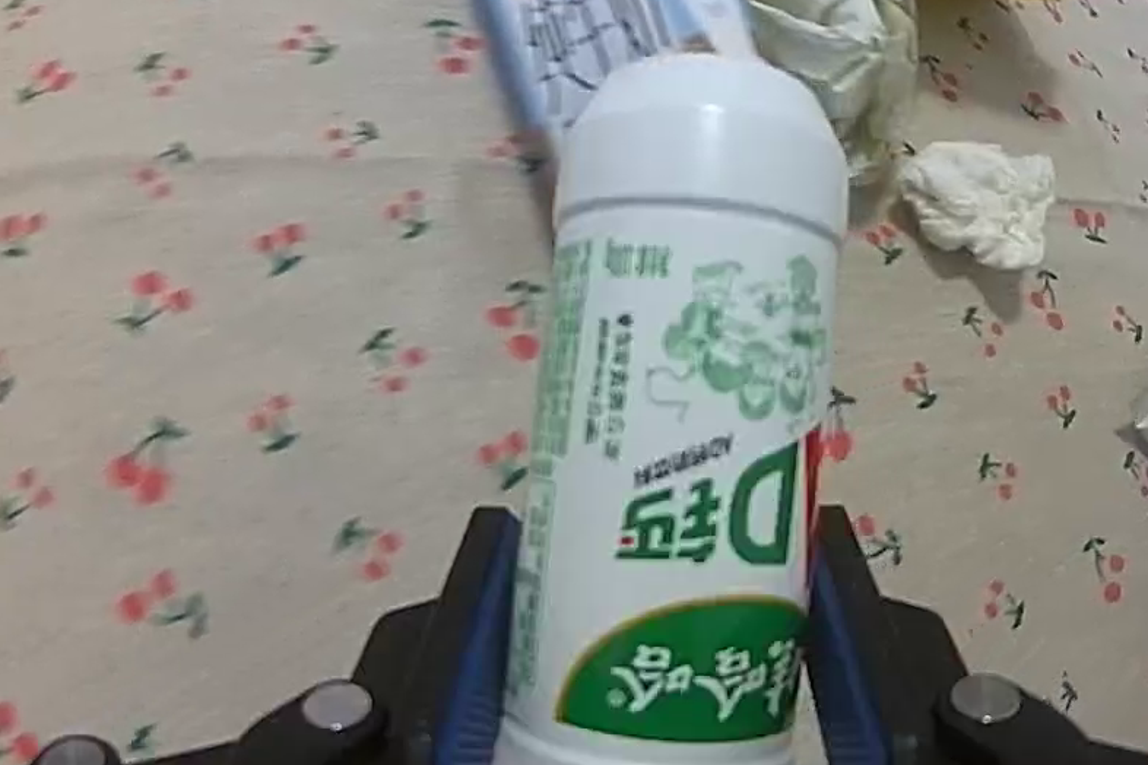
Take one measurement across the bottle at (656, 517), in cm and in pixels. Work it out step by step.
Real span: about 3.1 cm
Edge pixels: (527, 503), (809, 534)
Apparent span = sqrt((809 - 527)^2 + (534 - 503)^2) = 284 px
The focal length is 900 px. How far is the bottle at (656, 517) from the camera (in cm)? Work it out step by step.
Depth = focal length * real span / apparent span = 900 * 3.1 / 284 = 9.8 cm
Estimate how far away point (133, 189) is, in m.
0.181
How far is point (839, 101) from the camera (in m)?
0.204
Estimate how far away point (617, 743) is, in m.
0.086
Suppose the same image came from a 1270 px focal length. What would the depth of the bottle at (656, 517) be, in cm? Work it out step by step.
Depth = focal length * real span / apparent span = 1270 * 3.1 / 284 = 13.9 cm
